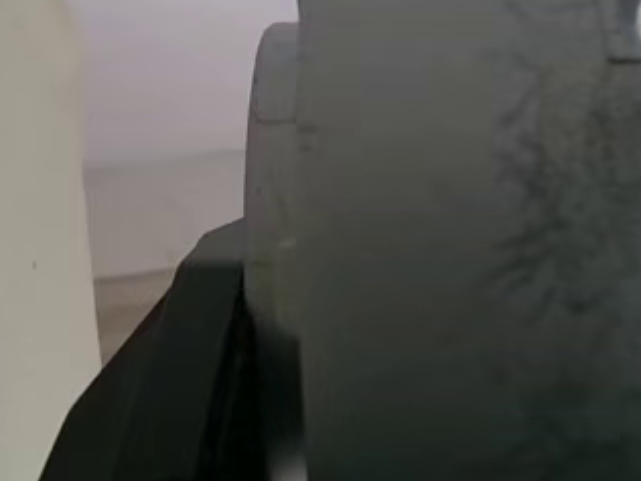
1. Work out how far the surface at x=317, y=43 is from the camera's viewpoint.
about 2.8 inches
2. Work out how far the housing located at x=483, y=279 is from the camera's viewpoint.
about 2.5 inches
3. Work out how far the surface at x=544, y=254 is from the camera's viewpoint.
about 2.5 inches
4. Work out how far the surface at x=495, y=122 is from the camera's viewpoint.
about 2.6 inches
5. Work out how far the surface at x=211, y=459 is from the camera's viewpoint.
about 2.5 inches
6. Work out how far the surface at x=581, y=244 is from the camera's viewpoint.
about 2.5 inches
